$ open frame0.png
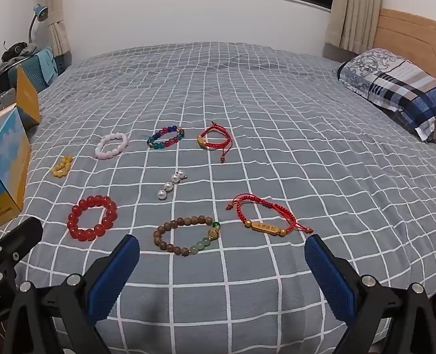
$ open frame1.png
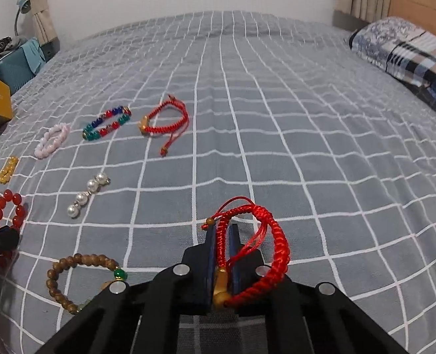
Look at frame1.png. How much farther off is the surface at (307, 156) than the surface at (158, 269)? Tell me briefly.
Just about 7.3 cm.
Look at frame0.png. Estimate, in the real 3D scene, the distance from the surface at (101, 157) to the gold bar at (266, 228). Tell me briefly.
Estimated: 28.8 cm.
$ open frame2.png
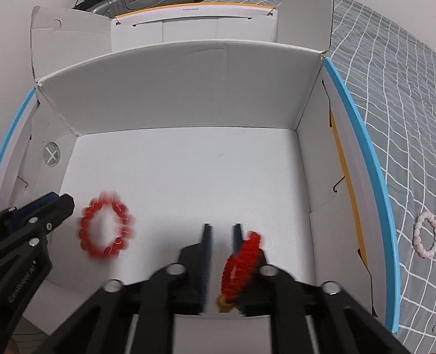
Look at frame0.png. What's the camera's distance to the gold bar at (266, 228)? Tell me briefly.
About 21.0 cm.
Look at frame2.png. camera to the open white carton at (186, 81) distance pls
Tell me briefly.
Estimated at 19.1 cm.
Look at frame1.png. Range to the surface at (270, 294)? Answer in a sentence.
Its depth is about 6.4 cm.
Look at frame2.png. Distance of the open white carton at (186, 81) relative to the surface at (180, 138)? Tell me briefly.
7.8 cm or so.
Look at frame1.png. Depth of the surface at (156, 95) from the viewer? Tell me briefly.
Approximately 28.7 cm.
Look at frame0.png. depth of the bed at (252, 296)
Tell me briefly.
Close to 15.8 cm.
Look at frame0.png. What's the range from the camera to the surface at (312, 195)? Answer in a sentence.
I'd estimate 26.1 cm.
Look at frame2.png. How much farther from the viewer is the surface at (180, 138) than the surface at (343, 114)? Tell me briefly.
12.0 cm farther.
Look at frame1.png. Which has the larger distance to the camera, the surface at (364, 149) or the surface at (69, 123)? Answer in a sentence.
It would be the surface at (69, 123).
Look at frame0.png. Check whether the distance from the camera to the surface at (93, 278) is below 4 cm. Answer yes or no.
No.
